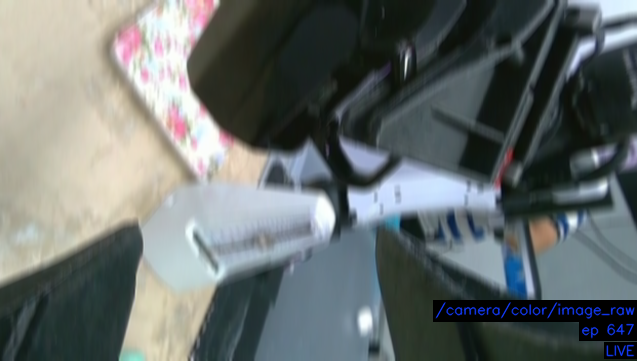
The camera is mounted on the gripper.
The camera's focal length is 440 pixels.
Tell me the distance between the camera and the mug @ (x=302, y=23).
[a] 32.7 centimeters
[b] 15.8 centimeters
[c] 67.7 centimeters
[b] 15.8 centimeters
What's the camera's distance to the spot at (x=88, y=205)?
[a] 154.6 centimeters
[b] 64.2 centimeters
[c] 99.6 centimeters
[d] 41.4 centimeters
[d] 41.4 centimeters
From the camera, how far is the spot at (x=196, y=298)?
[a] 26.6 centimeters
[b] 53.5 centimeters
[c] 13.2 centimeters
[b] 53.5 centimeters
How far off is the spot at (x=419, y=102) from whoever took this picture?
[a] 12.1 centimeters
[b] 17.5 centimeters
[b] 17.5 centimeters
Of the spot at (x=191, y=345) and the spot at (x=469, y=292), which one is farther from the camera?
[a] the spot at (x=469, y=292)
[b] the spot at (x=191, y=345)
[b] the spot at (x=191, y=345)
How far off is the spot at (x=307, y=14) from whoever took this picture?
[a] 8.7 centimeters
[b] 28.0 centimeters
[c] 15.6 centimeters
[c] 15.6 centimeters
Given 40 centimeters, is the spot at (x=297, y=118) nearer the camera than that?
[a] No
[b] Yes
[b] Yes
